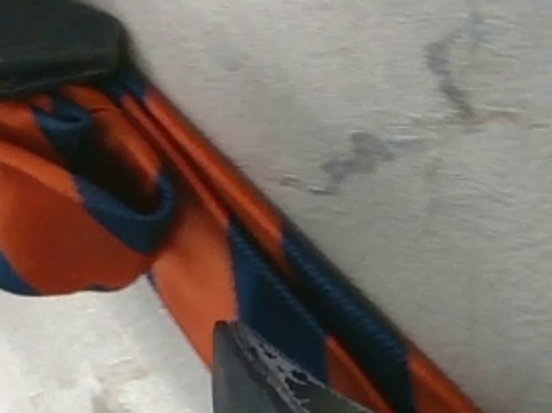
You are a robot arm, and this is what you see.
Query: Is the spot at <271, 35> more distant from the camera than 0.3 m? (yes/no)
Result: no
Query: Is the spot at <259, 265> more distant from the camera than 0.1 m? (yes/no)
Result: yes
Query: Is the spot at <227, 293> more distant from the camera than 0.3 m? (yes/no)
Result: no
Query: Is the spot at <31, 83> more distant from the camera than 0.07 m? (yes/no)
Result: yes
